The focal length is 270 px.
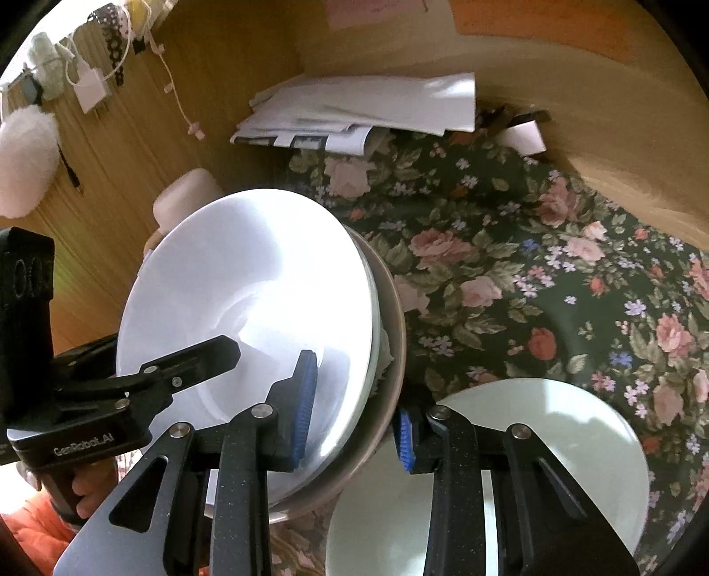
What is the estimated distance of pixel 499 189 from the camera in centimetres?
22.5

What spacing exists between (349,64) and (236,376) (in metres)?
0.418

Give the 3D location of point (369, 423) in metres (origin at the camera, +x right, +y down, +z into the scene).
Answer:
(0.007, 0.043, 0.083)

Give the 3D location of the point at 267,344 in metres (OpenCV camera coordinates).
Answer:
(-0.044, 0.028, 0.147)

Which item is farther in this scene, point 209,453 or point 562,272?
point 562,272

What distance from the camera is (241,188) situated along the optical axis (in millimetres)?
346

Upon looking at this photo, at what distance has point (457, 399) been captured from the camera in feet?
0.434

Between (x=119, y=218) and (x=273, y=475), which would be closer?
(x=273, y=475)

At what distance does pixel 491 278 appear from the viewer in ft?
0.708

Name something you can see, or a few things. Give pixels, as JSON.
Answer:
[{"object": "pale green plate", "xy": [585, 450]}]

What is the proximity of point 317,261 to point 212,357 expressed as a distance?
0.241ft

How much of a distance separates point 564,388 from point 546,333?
0.231 ft

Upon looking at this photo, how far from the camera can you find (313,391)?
99 mm

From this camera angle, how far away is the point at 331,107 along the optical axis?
221 mm

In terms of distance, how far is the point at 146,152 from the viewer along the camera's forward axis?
0.224m

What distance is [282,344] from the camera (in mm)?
144

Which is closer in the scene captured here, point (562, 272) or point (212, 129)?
point (562, 272)

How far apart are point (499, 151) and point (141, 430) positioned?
1.035ft
